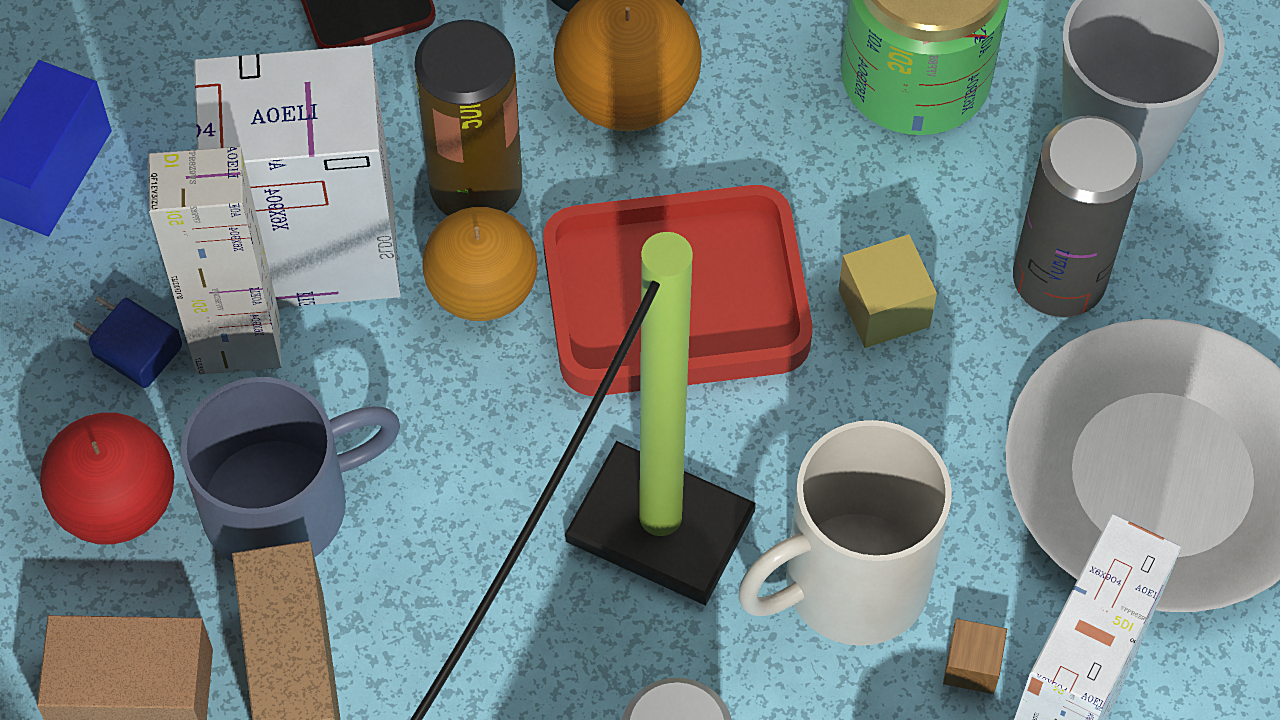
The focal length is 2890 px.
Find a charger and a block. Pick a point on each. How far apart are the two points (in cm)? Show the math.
Charger: at (133, 341), depth ≈ 157.5 cm
Block: at (975, 656), depth ≈ 148.8 cm
Gap across the image ≈ 47.7 cm
Depth gap = 157.5 - 148.8 = 8.7 cm
Straight-line distance = √(gap across the image² + depth gap²) = √(47.7² + 8.7²) = 48.5 cm
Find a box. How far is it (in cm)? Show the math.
Position in the image: (215, 258)
Opposite edges: (167, 271), (264, 249)
Size in the image = √((264 - 167)² + (271 - 249)²) = 99 px
True size ≈ 5.1 cm
Distance = focal length · true size / size in the image = 2890 · 5.1 / 99 = 148.9 cm
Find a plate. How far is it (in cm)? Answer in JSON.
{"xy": [1155, 454], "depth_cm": 156.6}
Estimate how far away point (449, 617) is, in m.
1.526
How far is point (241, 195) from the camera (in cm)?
143.5
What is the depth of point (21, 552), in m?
1.542
